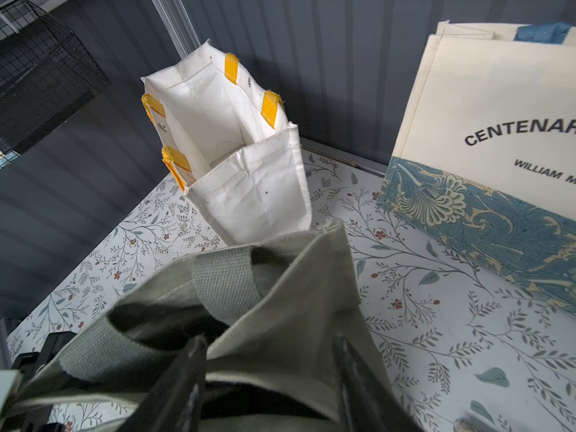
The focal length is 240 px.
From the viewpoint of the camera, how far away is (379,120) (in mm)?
453

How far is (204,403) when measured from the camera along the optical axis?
0.237ft

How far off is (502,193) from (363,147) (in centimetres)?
25.4

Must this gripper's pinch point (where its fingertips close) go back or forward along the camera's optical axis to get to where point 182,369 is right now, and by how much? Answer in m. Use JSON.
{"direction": "back", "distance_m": 0.027}

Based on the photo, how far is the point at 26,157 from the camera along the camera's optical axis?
452mm

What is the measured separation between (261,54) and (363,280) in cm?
46.3

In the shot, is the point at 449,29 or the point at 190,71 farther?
the point at 190,71

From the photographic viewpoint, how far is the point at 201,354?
7.8 centimetres

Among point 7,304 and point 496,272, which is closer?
point 496,272

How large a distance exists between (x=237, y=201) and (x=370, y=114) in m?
0.307

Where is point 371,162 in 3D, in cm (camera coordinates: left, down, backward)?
(-17.2, -10.5, -51.7)

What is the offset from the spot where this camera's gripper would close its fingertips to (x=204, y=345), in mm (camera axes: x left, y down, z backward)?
(23, -7, 13)

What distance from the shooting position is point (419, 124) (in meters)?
0.339

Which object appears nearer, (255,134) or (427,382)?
(427,382)

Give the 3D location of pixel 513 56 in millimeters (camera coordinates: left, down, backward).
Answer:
(-223, -148, -255)

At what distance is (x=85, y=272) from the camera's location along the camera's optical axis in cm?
53.0

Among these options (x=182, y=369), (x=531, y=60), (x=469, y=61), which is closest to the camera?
(x=182, y=369)

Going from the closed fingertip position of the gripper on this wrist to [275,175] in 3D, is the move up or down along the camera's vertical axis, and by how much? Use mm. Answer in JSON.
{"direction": "up", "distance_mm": 98}

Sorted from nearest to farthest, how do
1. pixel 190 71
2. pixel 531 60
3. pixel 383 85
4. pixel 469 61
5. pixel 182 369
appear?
pixel 182 369
pixel 531 60
pixel 469 61
pixel 383 85
pixel 190 71

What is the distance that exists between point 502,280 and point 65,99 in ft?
2.297

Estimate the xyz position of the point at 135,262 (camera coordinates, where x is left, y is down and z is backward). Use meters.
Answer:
(0.339, 0.096, -0.513)

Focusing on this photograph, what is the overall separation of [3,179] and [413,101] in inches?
29.06

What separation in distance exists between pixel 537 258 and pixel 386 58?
0.321 meters

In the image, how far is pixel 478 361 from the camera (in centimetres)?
31.9

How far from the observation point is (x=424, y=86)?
0.309m

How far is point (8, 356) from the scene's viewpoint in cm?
46.1

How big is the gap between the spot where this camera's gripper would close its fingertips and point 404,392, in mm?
309
